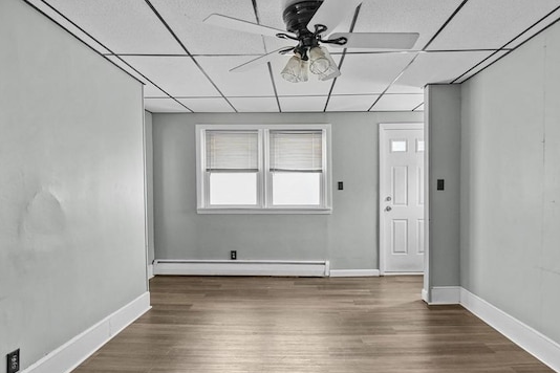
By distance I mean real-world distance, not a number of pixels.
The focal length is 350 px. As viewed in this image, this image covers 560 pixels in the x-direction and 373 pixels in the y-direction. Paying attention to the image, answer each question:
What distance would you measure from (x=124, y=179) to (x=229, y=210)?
2.04 m

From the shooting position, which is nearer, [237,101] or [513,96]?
[513,96]

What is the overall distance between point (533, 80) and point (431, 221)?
1.73 metres

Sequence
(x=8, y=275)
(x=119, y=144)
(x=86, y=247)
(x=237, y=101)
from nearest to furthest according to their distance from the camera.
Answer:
(x=8, y=275) → (x=86, y=247) → (x=119, y=144) → (x=237, y=101)

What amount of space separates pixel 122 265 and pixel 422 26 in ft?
10.7

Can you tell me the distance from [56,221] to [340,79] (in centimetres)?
282

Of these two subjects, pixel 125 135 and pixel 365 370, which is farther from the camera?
pixel 125 135

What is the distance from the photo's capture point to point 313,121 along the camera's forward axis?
206 inches

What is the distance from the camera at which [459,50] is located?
294cm

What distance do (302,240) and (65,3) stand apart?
393 centimetres

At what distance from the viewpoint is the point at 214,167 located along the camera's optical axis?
5.42 m

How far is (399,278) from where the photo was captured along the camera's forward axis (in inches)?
197

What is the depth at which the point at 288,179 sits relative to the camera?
5337mm

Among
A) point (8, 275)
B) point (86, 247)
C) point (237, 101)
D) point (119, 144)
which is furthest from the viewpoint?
point (237, 101)

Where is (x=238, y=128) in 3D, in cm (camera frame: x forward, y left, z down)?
(533, 61, -86)

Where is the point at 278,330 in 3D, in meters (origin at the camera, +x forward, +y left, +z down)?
(3.22, 0.01, 1.33)

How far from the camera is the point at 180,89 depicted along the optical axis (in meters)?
4.09

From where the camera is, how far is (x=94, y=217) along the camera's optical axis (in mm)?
2984

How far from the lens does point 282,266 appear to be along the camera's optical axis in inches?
206

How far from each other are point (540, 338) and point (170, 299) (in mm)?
3680

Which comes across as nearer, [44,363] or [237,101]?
[44,363]

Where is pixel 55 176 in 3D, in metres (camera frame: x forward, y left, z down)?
(2.51, 1.55, -0.07)

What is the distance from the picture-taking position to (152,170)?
543 cm
